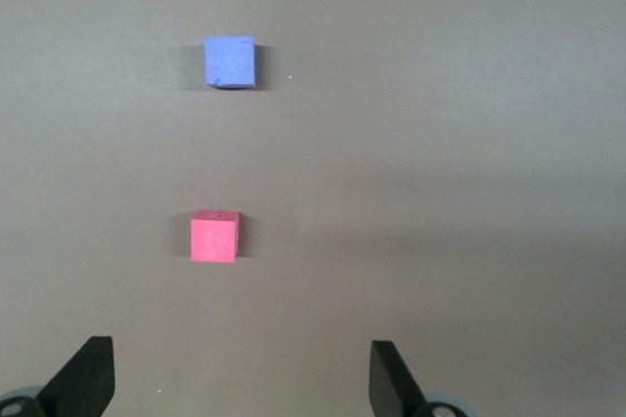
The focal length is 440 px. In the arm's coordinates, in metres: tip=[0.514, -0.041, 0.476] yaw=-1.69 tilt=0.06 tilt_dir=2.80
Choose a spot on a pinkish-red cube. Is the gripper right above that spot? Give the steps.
Pinkish-red cube: at (215, 236)
Where the gripper would land: (267, 194)
Offset right in the image ≈ -0.072 m
Offset up in the image ≈ -0.049 m
Image right, in the arm's axes = (cos(yaw), sin(yaw)) = (cos(-1.69), sin(-1.69)) = (-0.119, -0.993)
Image up, in the arm's axes = (-sin(yaw), cos(yaw)) = (0.993, -0.119)
Move = offset right · image right + offset up · image up = -0.072 · (-0.119, -0.993) + (-0.049) · (0.993, -0.119) = (-0.040, 0.077) m
Goal = tip + move = (0.514, -0.041) + (-0.040, 0.077) = (0.474, 0.036) m
Length of the move = √((-0.040)² + 0.077²) = 0.087 m
Lined up (within 0.02 m)? 0.087 ≥ 0.02, so no
